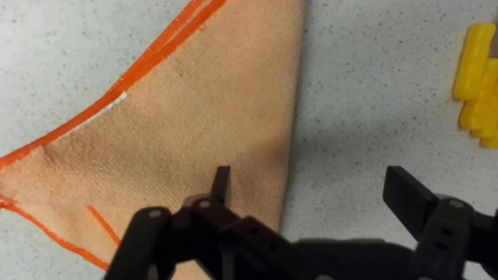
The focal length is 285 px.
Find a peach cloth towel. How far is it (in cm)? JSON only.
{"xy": [233, 97], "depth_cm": 19.4}
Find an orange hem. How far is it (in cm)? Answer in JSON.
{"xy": [112, 92], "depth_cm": 18.4}
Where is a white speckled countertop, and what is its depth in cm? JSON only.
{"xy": [350, 78], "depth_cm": 20.2}
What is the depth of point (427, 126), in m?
0.224
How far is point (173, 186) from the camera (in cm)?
21.1
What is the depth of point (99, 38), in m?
0.174
